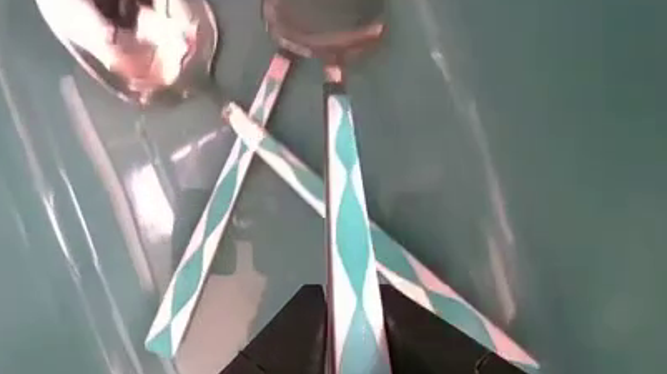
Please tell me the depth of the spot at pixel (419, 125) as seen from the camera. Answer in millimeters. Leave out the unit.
183
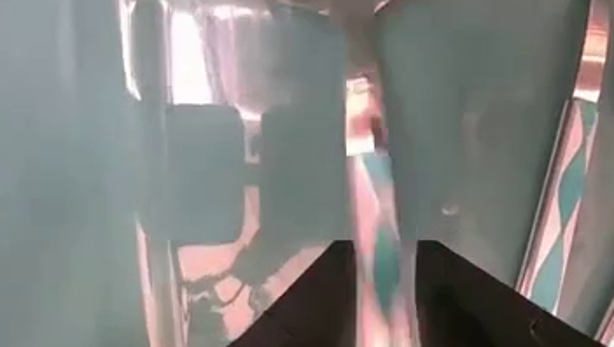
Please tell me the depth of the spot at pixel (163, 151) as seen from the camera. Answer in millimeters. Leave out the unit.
134
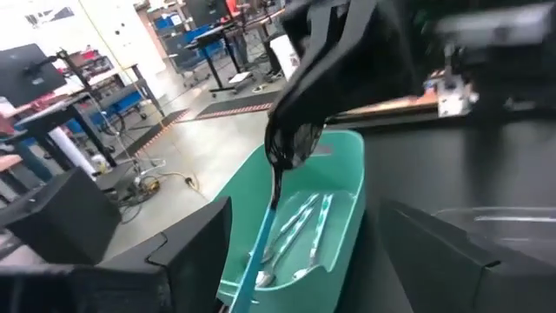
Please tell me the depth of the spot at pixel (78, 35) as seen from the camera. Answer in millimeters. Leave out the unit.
4405
